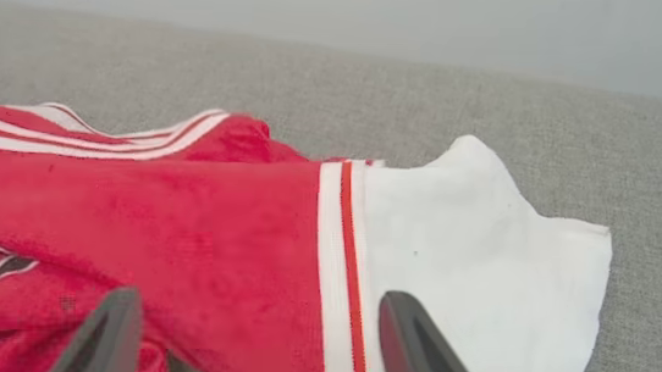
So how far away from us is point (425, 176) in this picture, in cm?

About 23.1 centimetres from the camera.

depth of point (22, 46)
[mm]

That's 359 millimetres.

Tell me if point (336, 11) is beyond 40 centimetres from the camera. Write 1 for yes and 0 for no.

1

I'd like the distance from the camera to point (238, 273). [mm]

Approximately 196 millimetres.

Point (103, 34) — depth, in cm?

Roughly 37.5 centimetres from the viewpoint.

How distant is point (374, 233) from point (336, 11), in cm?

I'd say 39.0 centimetres.

